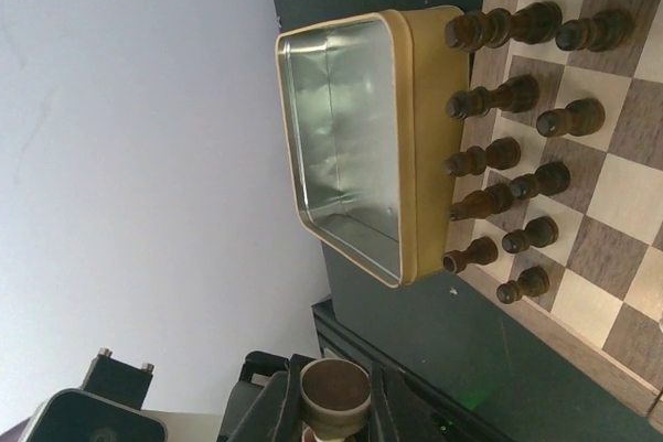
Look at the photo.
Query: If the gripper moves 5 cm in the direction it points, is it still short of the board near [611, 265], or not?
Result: yes
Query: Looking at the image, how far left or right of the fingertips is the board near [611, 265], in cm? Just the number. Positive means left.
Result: -12.7
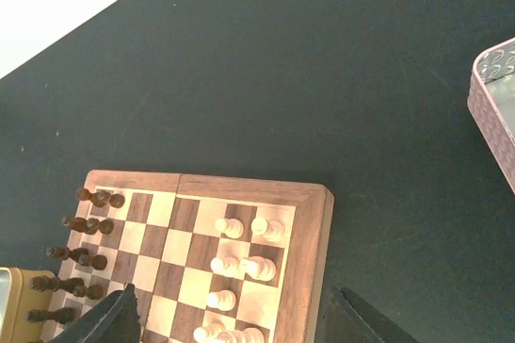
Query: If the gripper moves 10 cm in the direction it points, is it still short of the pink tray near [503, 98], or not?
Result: yes
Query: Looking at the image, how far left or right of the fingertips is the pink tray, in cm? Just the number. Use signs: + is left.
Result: -19.5
